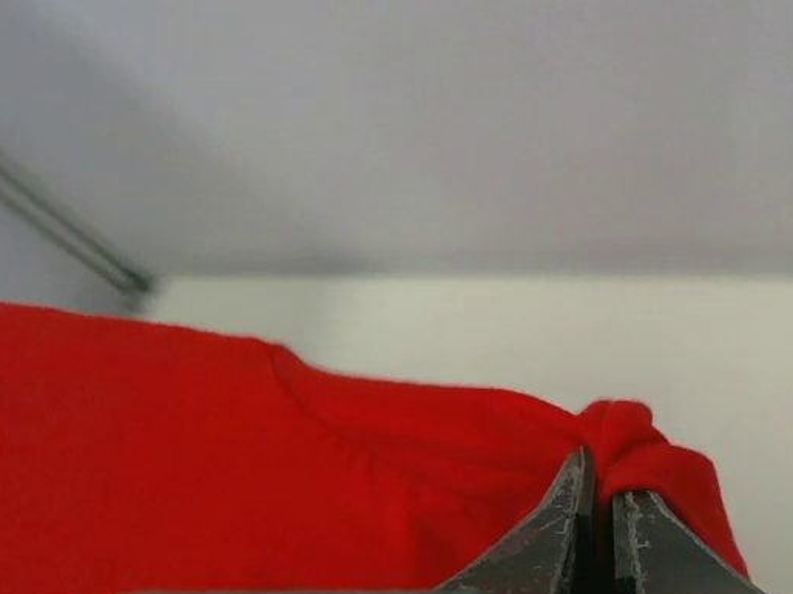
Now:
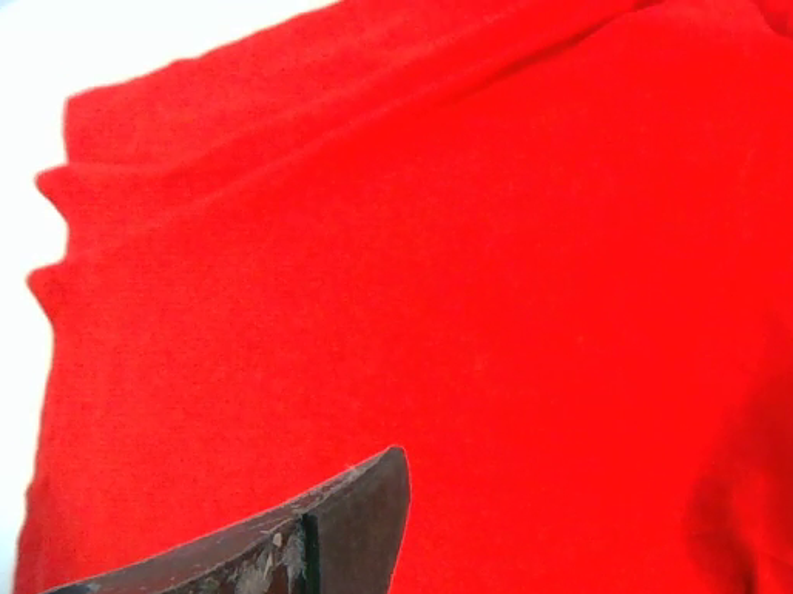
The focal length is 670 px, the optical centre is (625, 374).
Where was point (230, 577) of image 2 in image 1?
on the gripper
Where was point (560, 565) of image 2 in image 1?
out of view
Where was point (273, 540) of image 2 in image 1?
on the gripper
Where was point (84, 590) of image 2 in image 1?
on the gripper
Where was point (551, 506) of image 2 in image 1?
out of view
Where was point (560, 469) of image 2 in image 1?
out of view
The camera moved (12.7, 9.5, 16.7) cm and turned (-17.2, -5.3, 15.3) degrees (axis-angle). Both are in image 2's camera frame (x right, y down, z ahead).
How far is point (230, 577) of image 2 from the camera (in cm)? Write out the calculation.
Same point in image 1: it moves with the camera, so can't triangulate
Depth by eye ≈ 8.1 cm
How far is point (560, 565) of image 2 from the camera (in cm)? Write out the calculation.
Same point in image 1: out of view, so can't triangulate
Depth by eye ≈ 29.6 cm
